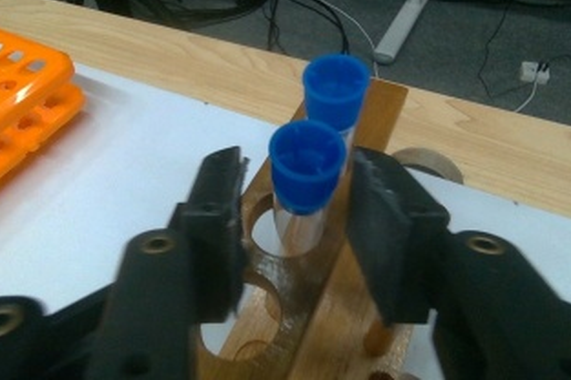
Q: To pick up the blue cap @ <307, 148>, how wide is it across?
A: 0.012 m.
Q: What's the depth to the blue cap @ <307, 148>?
1. 0.074 m
2. 0.110 m
3. 0.164 m
A: 1. 0.074 m
